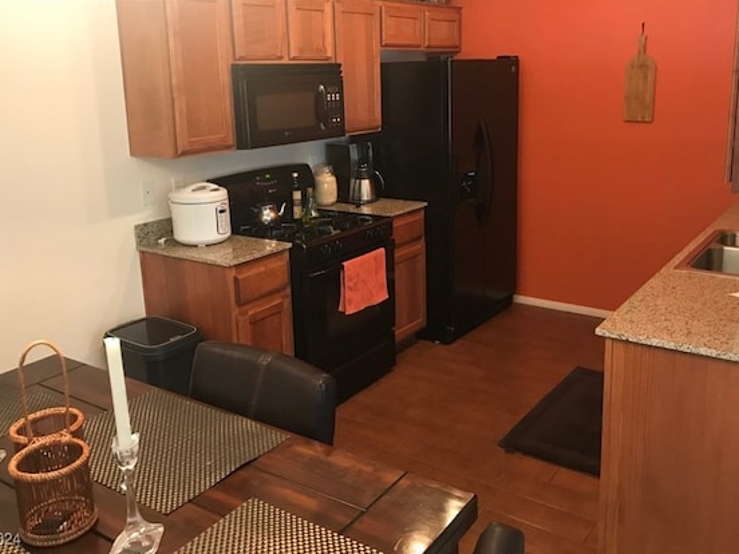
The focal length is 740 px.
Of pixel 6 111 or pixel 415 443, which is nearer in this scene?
pixel 6 111

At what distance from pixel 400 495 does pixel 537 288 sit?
154 inches

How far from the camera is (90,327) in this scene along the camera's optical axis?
327 centimetres

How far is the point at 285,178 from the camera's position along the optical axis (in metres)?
4.11

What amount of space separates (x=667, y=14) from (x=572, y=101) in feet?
2.43

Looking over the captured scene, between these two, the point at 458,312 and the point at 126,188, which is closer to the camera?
the point at 126,188

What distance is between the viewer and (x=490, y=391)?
3903mm

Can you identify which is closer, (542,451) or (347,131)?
(542,451)

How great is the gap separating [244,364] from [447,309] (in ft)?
8.72

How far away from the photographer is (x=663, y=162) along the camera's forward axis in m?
4.52

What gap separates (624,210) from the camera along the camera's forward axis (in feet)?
15.5

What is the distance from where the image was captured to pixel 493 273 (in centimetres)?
490

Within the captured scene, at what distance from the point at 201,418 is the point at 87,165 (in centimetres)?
174

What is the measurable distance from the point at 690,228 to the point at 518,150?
122 centimetres

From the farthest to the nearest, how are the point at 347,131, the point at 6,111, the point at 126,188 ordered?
the point at 347,131 > the point at 126,188 > the point at 6,111

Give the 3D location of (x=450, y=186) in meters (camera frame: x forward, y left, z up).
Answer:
(4.34, -0.47, 0.53)

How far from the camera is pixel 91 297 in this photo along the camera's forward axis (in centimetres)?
326

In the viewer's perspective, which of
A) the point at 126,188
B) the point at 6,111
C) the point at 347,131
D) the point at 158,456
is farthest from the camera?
the point at 347,131

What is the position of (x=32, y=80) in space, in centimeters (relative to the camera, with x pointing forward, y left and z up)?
(290, 131, 76)

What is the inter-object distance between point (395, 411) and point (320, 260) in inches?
33.4

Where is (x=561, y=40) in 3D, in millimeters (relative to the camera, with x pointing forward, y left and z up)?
(4720, -1222, 1503)

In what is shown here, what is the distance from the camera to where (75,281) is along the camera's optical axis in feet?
10.5

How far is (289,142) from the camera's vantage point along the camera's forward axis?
3705 mm
